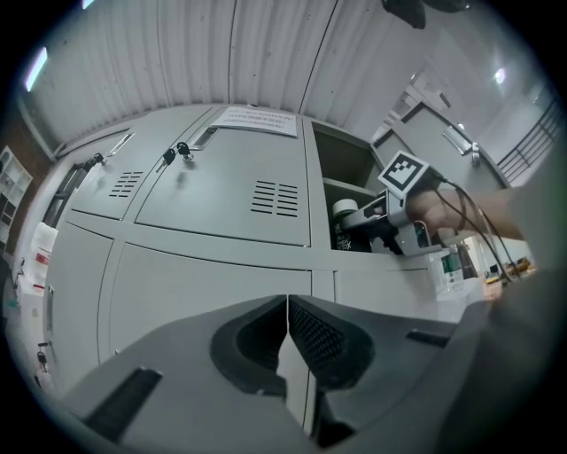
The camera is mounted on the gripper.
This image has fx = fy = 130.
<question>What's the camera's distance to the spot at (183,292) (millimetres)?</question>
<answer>116mm</answer>
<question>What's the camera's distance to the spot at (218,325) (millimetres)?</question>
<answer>54mm</answer>
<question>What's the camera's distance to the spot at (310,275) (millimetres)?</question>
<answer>155mm</answer>
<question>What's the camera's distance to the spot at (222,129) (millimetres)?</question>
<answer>253mm</answer>
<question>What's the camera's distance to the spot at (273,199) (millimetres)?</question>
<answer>194mm</answer>
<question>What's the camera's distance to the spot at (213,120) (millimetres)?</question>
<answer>270mm</answer>
